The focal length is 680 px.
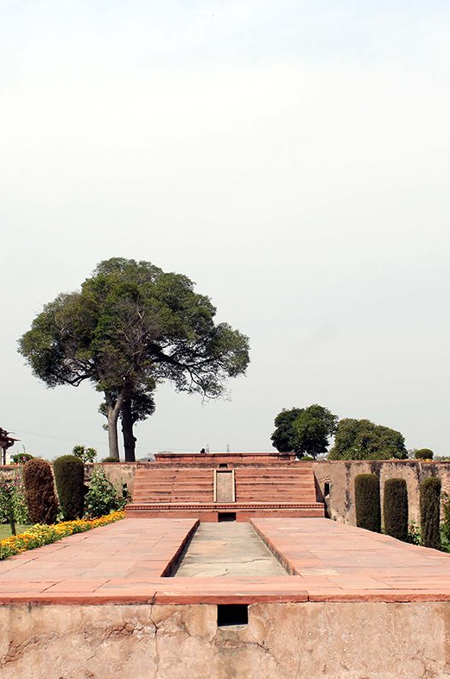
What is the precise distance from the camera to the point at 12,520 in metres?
12.8

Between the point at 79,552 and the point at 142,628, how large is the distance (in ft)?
13.0

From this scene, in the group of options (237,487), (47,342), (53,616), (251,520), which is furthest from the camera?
(47,342)

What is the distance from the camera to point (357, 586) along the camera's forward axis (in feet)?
17.5

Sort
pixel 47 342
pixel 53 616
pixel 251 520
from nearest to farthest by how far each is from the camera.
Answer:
pixel 53 616 → pixel 251 520 → pixel 47 342

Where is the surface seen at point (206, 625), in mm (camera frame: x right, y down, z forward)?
(-130, 2055, 4908)

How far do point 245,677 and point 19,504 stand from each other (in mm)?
14913

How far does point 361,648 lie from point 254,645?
772 mm

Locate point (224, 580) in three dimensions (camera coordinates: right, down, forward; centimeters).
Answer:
(-1, 201, 569)

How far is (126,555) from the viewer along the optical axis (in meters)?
8.21

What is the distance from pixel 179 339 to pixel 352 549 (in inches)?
1079

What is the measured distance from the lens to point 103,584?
5.51 metres

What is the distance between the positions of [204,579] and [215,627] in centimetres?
91

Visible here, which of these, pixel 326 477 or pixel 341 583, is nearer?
pixel 341 583

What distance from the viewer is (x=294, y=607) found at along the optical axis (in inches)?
196

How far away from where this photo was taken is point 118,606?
16.2 feet

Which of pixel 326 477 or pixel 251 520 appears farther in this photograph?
pixel 326 477

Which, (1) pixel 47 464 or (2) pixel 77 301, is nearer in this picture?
(1) pixel 47 464

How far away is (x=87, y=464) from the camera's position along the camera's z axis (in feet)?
63.7

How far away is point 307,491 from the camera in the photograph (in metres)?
17.9

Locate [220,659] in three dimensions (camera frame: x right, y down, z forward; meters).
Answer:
(-0.03, 2.28, 4.87)

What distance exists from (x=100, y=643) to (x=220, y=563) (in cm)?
392

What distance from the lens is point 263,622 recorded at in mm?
4927
